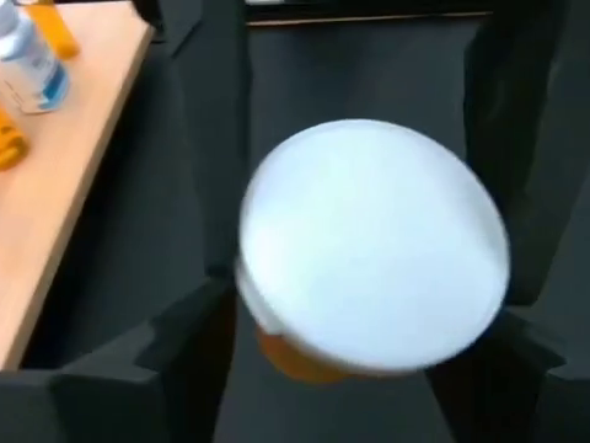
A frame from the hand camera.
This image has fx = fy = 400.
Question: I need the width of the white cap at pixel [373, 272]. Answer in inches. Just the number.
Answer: 1.7

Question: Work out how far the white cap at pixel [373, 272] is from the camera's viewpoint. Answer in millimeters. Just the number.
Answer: 60

